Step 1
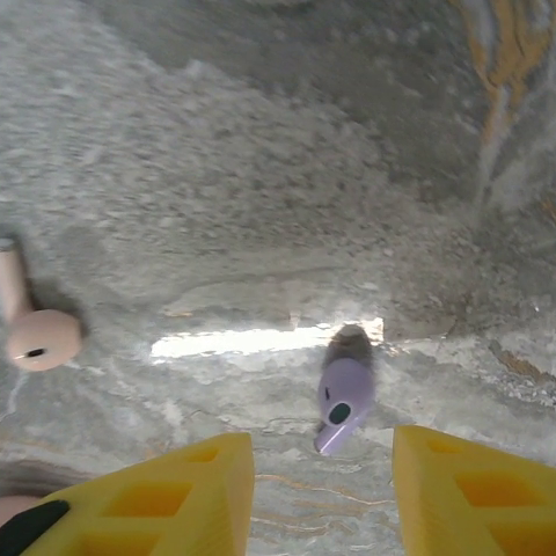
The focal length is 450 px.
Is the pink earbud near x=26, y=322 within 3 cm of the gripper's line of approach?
no
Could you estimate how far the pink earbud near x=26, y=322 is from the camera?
approximately 10.7 cm
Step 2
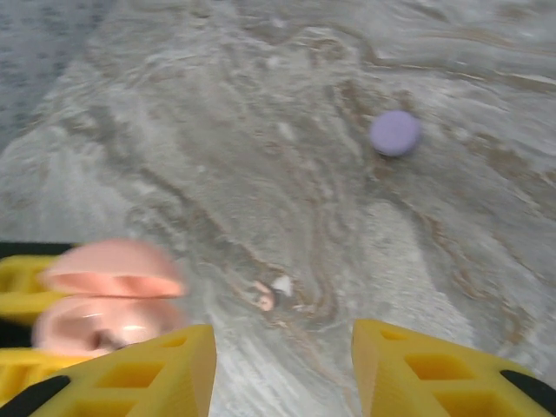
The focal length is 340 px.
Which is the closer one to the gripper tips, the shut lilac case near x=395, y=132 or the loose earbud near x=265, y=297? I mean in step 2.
the loose earbud
